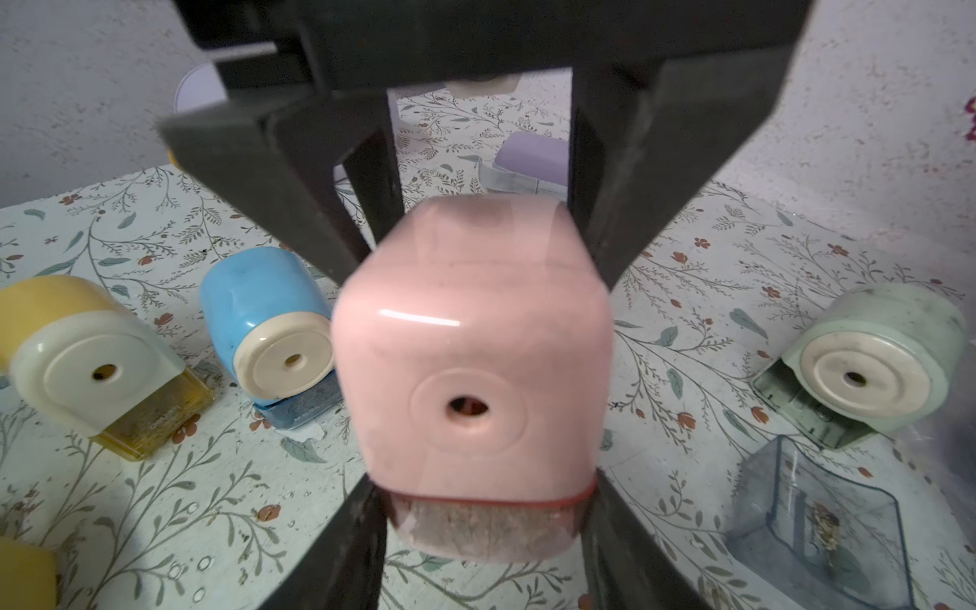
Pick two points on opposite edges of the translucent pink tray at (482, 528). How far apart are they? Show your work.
True span ≈ 4.6 cm
Edges: (395, 528), (580, 524)
Span in pixels = √((580 - 395)² + (528 - 524)²) = 185 px
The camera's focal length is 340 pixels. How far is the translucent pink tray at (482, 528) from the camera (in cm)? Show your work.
Depth = focal length × true span / span in pixels = 340 × 4.6 / 185 = 8.5 cm
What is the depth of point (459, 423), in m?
0.064
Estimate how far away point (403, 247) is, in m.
0.070
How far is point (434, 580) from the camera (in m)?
0.168
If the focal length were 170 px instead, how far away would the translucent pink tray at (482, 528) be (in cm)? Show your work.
Depth = focal length × true span / span in pixels = 170 × 4.6 / 185 = 4.2 cm
